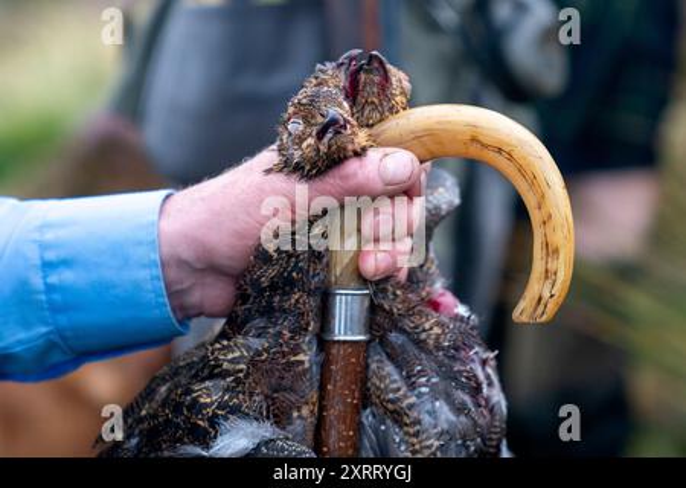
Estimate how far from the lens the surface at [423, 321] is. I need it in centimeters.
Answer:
Its depth is about 111.4 cm.
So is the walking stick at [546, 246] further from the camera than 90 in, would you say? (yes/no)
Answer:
no
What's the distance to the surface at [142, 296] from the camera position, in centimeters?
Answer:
About 117.3 cm.
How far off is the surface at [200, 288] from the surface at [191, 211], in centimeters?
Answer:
Somewhere around 5.4 cm.
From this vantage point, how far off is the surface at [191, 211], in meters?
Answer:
Estimated at 1.172 m.
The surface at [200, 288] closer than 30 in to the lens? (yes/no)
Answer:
no
